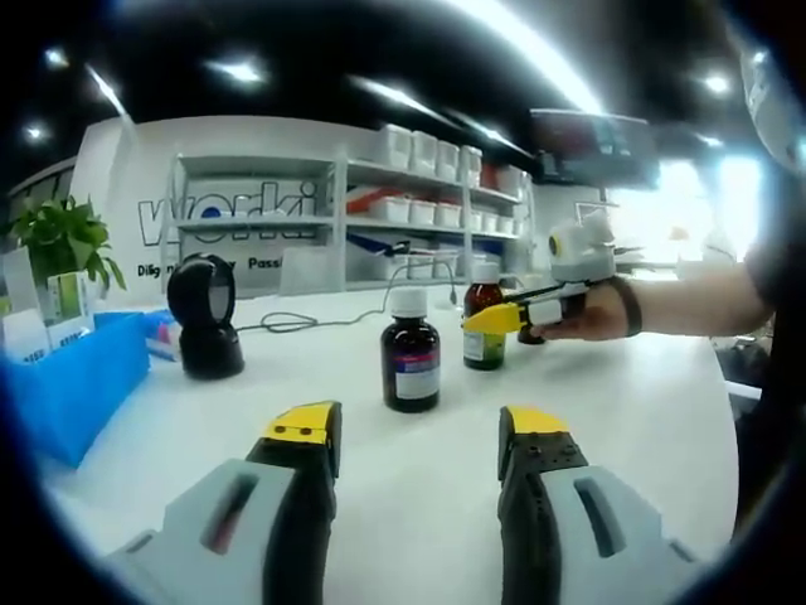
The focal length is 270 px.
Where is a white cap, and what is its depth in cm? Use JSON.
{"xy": [409, 301], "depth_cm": 22.1}
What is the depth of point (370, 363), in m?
0.335
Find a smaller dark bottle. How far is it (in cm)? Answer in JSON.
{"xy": [409, 340], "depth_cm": 21.4}
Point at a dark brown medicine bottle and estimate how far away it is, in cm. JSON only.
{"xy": [482, 347], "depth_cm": 29.2}
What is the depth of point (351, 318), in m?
0.609
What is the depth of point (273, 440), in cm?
7.6
